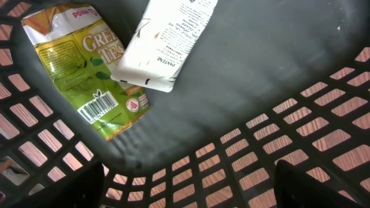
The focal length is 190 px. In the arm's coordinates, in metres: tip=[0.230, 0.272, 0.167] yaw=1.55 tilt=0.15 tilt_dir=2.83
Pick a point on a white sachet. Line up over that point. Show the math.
White sachet: at (165, 43)
Where the gripper would land: (179, 94)
Offset right in the image ≈ -0.014 m
Offset up in the image ≈ 0.061 m
Image right, in the arm's axes = (cos(yaw), sin(yaw)) = (cos(1.55), sin(1.55)) = (0.021, 1.000)
Image up, in the arm's axes = (-sin(yaw), cos(yaw)) = (-1.000, 0.021)
Move = offset right × image right + offset up × image up = -0.014 × (0.021, 1.000) + 0.061 × (-1.000, 0.021) = (-0.061, -0.013) m
Target = tip + move = (0.230, 0.272) + (-0.061, -0.013) = (0.169, 0.259) m
Distance to move = √((-0.061)² + (-0.013)²) = 0.062 m
Already lined up (within 0.02 m)? 0.062 ≥ 0.02, so no
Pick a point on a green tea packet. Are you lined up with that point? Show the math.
Green tea packet: at (86, 75)
Where the gripper would land: (179, 94)
Offset right in the image ≈ -0.094 m
Offset up in the image ≈ 0.030 m
Image right, in the arm's axes = (cos(yaw), sin(yaw)) = (cos(1.55), sin(1.55)) = (0.021, 1.000)
Image up, in the arm's axes = (-sin(yaw), cos(yaw)) = (-1.000, 0.021)
Move = offset right × image right + offset up × image up = -0.094 × (0.021, 1.000) + 0.030 × (-1.000, 0.021) = (-0.032, -0.093) m
Target = tip + move = (0.230, 0.272) + (-0.032, -0.093) = (0.198, 0.179) m
Distance to move = √((-0.032)² + (-0.093)²) = 0.098 m
Lined up (within 0.02 m)? 0.098 ≥ 0.02, so no
